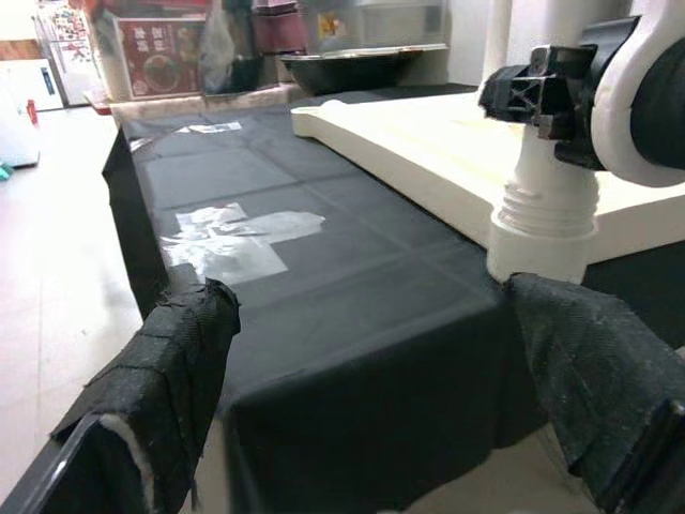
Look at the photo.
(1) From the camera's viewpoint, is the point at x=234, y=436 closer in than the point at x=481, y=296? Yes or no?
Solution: yes
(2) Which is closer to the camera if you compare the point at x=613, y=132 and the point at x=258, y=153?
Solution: the point at x=613, y=132
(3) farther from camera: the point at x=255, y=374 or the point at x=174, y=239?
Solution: the point at x=174, y=239
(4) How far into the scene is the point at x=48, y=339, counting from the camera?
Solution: 136.0 centimeters
